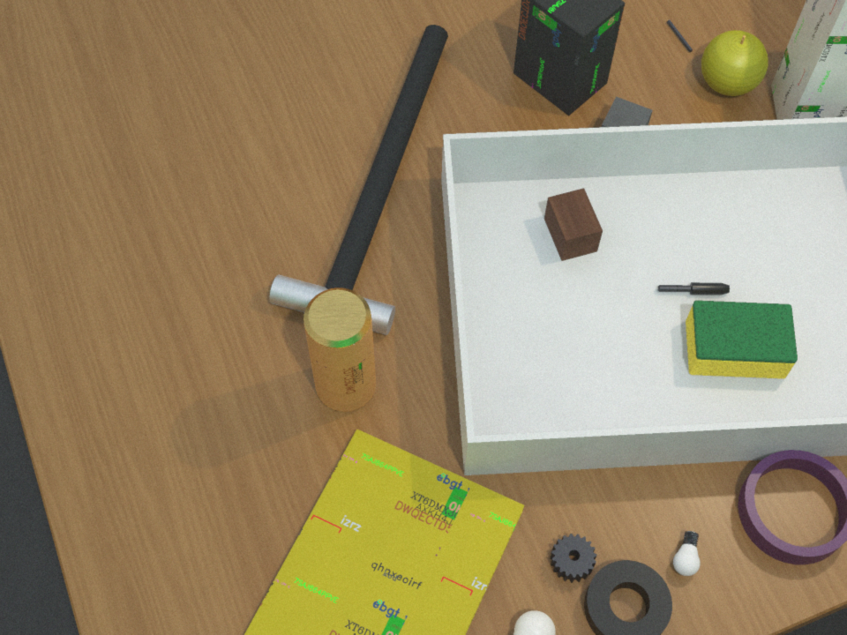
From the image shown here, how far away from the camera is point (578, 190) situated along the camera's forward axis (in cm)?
110.3

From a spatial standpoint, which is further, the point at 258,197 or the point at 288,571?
the point at 258,197

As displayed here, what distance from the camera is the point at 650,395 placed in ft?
3.441

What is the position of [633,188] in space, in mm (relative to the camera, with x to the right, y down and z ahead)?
(201, -124, 1149)

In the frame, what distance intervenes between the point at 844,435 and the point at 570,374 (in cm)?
23.3

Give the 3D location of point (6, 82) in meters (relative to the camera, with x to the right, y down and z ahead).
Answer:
(-0.419, -0.237, 1.207)

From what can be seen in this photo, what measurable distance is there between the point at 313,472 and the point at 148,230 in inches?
11.46

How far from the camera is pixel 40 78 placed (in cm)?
121.0

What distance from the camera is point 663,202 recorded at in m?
1.142

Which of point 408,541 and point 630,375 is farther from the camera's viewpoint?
point 630,375

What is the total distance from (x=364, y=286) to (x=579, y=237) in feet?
0.656

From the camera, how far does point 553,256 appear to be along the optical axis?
3.653ft

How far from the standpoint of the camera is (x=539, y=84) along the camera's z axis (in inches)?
46.94

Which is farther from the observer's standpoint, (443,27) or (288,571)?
(443,27)

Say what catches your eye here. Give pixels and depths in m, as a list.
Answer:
- bulb (687, 555): 0.965 m

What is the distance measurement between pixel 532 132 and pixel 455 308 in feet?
0.614

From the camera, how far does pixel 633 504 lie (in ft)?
3.300

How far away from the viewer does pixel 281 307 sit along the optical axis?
109.0cm
